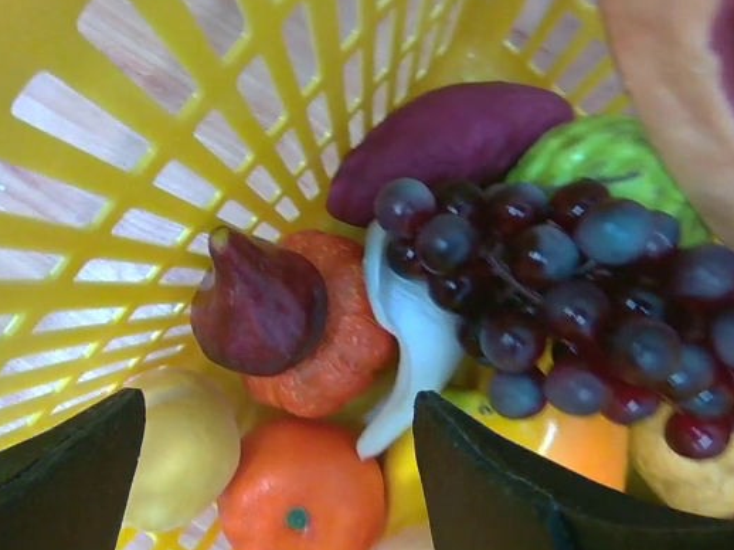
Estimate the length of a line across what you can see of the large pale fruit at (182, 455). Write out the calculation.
Actual size ~ 6.3 cm
Edge pixels: (181, 524), (185, 370)
Size in pixels = sqrt((185 - 181)**2 + (524 - 370)**2) = 154 px
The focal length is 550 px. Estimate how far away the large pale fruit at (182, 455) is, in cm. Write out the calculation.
Depth = focal length * actual size / size in pixels = 550 * 6.3 / 154 = 22.5 cm
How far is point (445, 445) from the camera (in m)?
0.116
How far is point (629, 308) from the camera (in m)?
0.171
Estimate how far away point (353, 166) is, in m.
0.235
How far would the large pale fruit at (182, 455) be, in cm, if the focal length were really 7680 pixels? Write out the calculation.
Depth = focal length * actual size / size in pixels = 7680 * 6.3 / 154 = 314.2 cm
